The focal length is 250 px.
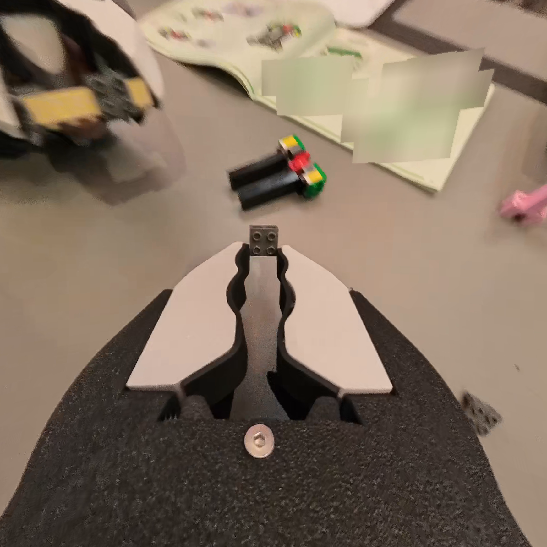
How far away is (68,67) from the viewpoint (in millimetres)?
155

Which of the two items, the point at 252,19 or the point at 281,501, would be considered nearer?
the point at 281,501

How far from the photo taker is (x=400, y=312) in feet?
0.597

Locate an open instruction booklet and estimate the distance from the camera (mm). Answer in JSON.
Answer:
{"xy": [254, 46], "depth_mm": 259}

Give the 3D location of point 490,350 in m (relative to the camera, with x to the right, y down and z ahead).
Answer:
(0.144, 0.050, 0.177)

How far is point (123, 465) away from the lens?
4.6 cm

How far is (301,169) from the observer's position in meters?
0.206

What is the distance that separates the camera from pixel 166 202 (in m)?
0.201

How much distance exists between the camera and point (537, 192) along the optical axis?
0.666 feet

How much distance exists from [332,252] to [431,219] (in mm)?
92

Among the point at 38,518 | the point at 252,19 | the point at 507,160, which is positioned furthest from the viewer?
the point at 252,19

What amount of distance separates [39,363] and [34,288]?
0.172 ft

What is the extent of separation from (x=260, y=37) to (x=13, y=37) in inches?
8.86

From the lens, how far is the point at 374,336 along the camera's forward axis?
79 mm

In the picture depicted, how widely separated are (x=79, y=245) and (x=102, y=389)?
16.6 cm

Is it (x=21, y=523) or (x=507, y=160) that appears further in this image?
(x=507, y=160)

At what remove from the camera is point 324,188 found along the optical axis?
0.218 meters

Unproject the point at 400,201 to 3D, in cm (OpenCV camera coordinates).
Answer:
(10.8, -6.2, 21.8)
